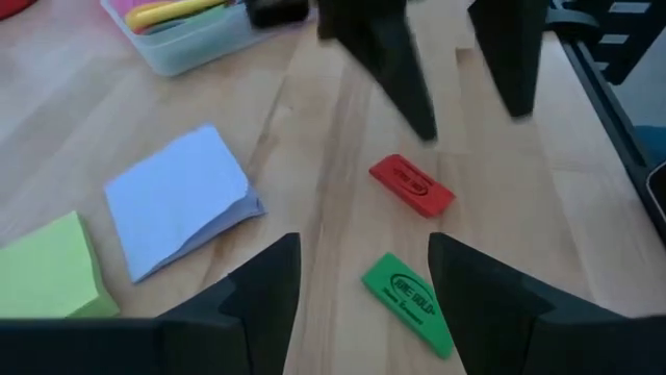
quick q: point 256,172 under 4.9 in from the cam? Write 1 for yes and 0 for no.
0
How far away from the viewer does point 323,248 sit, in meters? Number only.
0.176
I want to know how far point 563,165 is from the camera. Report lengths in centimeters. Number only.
20.5
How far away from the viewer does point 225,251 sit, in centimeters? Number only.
17.7
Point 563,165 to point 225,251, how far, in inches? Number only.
8.1
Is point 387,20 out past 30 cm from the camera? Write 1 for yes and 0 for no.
0
